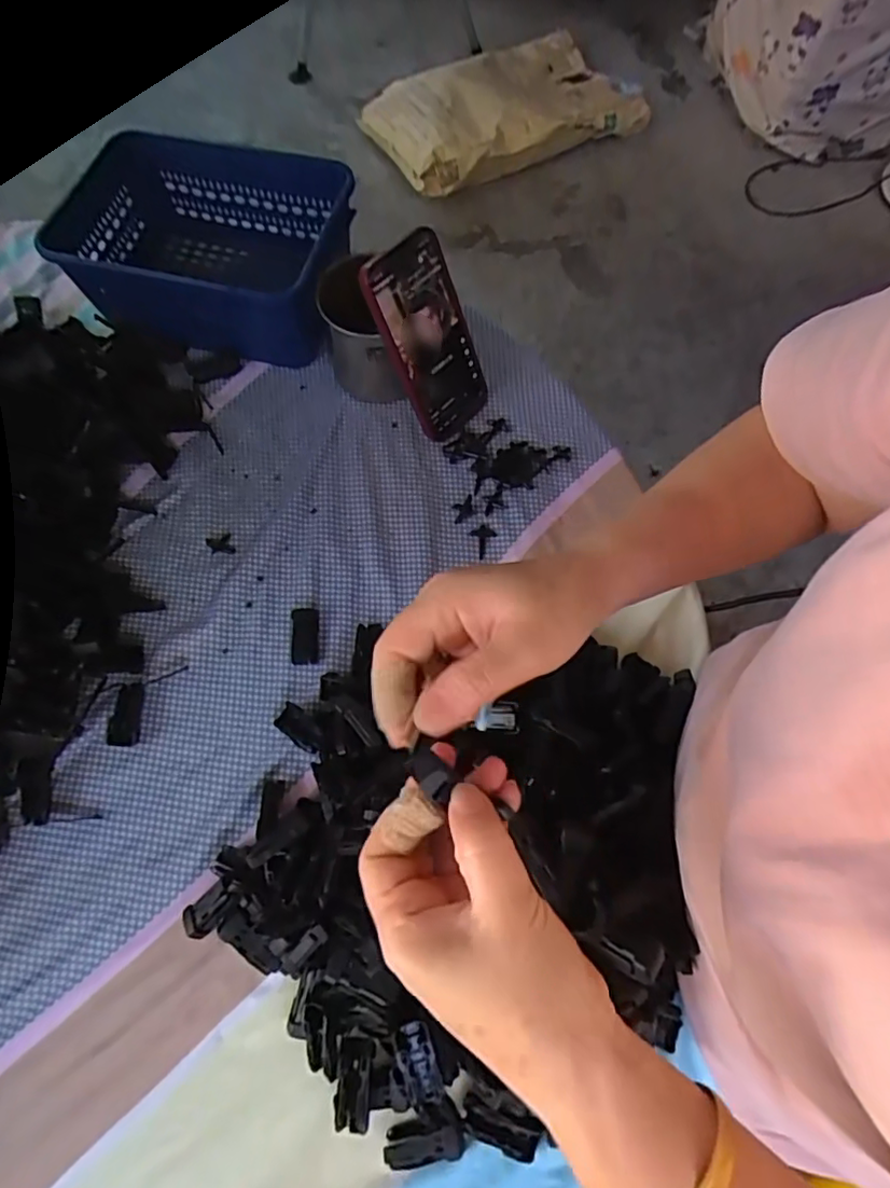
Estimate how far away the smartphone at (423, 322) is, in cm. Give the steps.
Edges: (393, 246), (458, 436)
Actual span across the view ≈ 16.7 cm
Span in pixels = sqrt((458 - 393)^2 + (436 - 246)^2) = 201 px
Focal length ≈ 630 px
Distance from the camera = focal length * actual span / span in pixels = 630 * 16.7 / 201 = 52.3 cm
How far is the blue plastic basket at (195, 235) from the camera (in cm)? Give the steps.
Edges: (52, 213), (328, 267)
Actual span across the view ≈ 26.2 cm
Span in pixels = sqrt((328 - 52)^2 + (267 - 213)^2) = 281 px
Distance from the camera = focal length * actual span / span in pixels = 630 * 26.2 / 281 = 58.7 cm
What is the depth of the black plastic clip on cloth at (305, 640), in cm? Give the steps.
Edges: (305, 607), (305, 665)
Actual span across the view ≈ 4.6 cm
Span in pixels = 665 - 607 = 58 px
Distance from the camera = focal length * actual span / span in pixels = 630 * 4.6 / 58 = 50.0 cm
